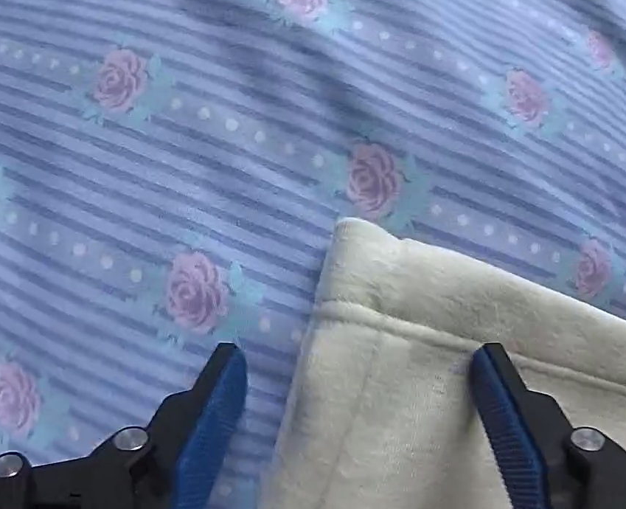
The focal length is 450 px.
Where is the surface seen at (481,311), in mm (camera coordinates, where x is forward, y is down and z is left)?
(120, 16, -47)

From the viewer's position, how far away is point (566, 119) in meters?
0.149

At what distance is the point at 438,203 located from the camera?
0.137 metres

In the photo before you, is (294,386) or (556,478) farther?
(294,386)

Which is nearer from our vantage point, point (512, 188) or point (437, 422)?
point (437, 422)

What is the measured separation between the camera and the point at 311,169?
0.133 m

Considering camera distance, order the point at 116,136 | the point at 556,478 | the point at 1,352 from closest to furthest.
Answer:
the point at 556,478 → the point at 1,352 → the point at 116,136

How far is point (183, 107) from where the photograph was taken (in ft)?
0.421

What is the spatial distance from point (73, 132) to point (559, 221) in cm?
16.2

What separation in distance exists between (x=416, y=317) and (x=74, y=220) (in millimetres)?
99

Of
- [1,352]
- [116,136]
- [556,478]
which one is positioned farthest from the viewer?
[116,136]

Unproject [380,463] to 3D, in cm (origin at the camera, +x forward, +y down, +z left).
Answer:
(11.2, 5.6, -1.7)

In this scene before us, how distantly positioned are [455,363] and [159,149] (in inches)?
4.09

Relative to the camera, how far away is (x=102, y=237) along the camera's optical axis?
11.8cm

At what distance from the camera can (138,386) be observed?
11.3 centimetres

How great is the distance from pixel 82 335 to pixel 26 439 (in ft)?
0.118

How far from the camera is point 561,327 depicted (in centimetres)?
12.4

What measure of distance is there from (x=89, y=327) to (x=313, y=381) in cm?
6.2

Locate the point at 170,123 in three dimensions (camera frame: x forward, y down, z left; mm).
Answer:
(127, -38, 43)

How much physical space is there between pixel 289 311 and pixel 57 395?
0.231ft

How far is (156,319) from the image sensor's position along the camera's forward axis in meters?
0.118

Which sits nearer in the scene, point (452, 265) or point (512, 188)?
point (452, 265)

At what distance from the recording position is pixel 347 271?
119mm
